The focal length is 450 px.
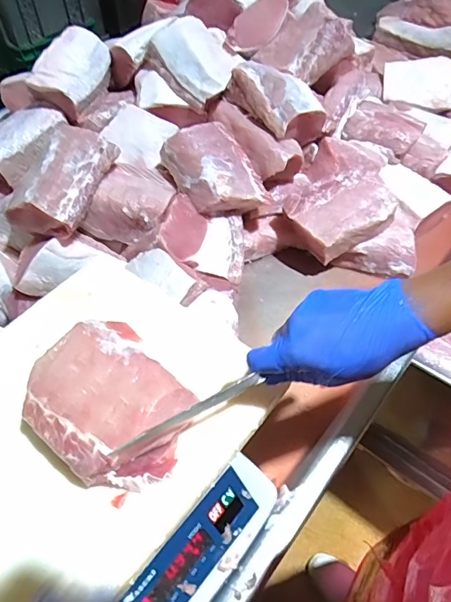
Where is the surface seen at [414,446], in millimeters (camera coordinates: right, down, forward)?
(470, 362, 1127)

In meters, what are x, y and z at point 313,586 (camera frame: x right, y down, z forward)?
(0.235, 0.758, 1.207)

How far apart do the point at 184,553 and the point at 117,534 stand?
10.7 cm

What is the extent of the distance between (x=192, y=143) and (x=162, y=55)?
0.18 meters

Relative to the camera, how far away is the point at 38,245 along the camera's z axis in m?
0.70

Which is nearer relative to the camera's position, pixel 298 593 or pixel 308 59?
pixel 308 59

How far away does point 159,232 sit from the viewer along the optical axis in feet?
2.28

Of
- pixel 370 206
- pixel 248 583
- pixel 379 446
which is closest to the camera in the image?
pixel 248 583

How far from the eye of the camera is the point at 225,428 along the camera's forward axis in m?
0.45

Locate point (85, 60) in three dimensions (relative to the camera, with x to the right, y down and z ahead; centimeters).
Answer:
(-24.7, -42.4, 80.0)

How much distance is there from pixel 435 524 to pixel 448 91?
1027 millimetres

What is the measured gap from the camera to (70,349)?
17.41 inches

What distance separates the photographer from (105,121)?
802 mm

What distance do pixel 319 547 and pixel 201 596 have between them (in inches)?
37.06

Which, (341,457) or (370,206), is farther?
(370,206)

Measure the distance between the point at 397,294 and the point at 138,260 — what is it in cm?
43.8

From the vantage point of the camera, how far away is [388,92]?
3.488 feet

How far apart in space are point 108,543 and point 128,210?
478mm

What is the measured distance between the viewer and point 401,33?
4.264ft

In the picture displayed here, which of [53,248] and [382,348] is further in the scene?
[53,248]

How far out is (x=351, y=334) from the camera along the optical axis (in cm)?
37.7

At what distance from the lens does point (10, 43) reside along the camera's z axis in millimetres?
1603

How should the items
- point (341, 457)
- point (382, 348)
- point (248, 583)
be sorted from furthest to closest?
point (341, 457), point (248, 583), point (382, 348)
